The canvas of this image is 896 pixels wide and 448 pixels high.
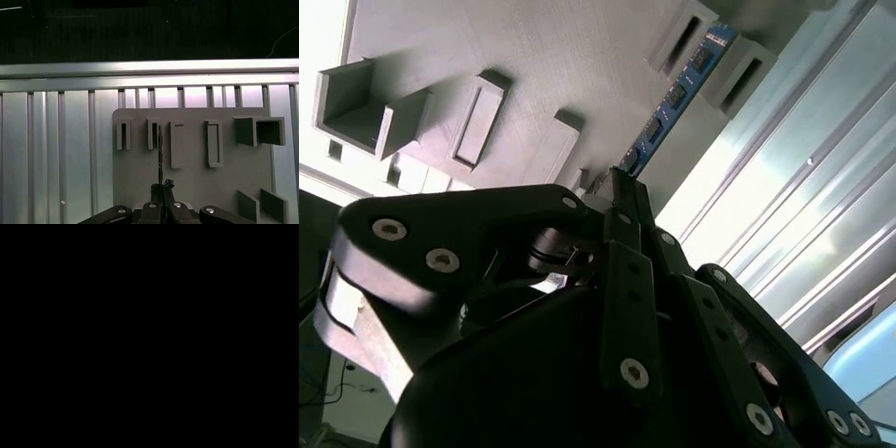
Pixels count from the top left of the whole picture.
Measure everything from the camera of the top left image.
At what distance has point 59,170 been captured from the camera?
236 mm

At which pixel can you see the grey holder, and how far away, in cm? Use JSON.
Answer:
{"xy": [196, 186], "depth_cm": 23.6}

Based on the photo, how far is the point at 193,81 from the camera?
0.249 m

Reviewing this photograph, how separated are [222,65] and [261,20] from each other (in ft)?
3.815

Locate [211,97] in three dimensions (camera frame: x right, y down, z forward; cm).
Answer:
(8.5, -2.3, 25.1)

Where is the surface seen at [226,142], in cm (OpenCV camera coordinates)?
(10.2, 3.7, 24.1)

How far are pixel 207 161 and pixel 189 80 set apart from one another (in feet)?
0.354

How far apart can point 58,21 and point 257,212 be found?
1249 millimetres

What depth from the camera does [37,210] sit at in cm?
23.2

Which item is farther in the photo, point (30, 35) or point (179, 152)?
point (30, 35)

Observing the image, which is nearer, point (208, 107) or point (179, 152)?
point (179, 152)

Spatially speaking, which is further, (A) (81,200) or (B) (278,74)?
(B) (278,74)

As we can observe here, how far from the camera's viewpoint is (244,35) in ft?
3.619

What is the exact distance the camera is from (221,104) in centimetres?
24.8

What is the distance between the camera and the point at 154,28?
3.529ft

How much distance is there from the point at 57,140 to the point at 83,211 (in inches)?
3.81

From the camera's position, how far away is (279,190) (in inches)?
9.71

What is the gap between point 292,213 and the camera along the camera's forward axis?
246 mm
